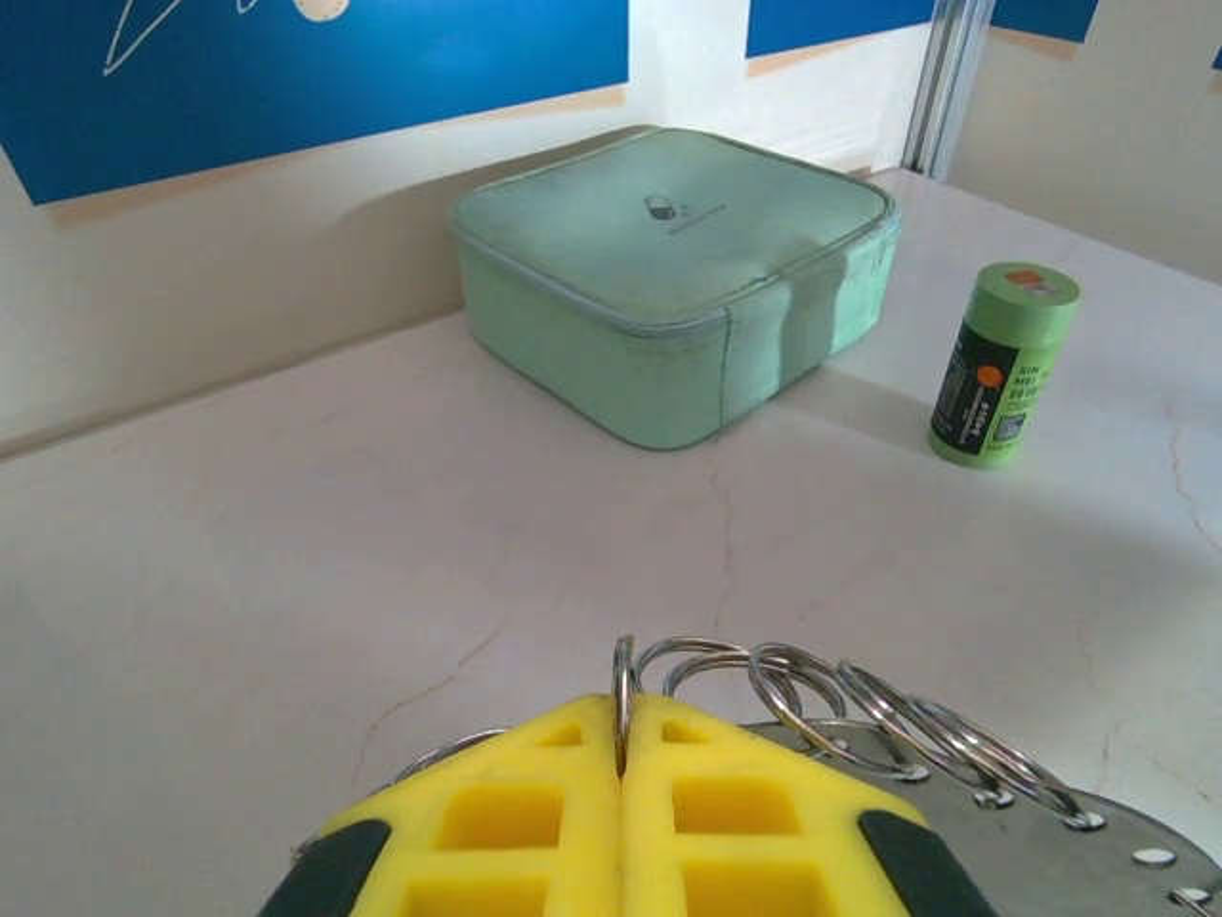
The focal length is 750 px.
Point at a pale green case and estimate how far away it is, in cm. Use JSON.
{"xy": [667, 270], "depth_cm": 43.7}
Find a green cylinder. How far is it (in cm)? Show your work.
Pixel: (1003, 363)
Opposite edges: (959, 464), (1037, 264)
Size in pixels = √((1037 − 959)² + (464 − 264)²) = 215 px
Real size ≈ 11.5 cm
Distance from the camera = focal length × real size ÷ size in pixels = 750 × 11.5 ÷ 215 = 40.1 cm
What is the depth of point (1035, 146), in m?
0.76
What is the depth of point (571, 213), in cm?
49.6
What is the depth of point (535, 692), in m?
0.33
